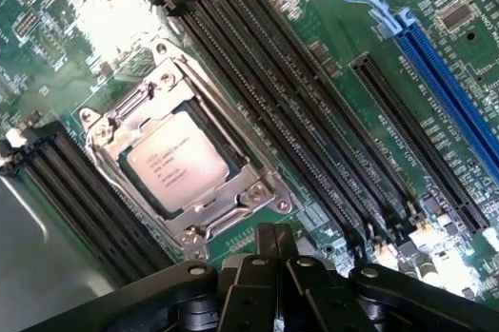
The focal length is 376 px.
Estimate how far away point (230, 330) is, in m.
0.07
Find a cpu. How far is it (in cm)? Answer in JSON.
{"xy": [176, 164], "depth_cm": 18.4}
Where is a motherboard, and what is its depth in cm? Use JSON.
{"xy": [340, 23], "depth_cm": 15.8}
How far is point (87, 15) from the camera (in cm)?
18.2
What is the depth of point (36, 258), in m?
0.20
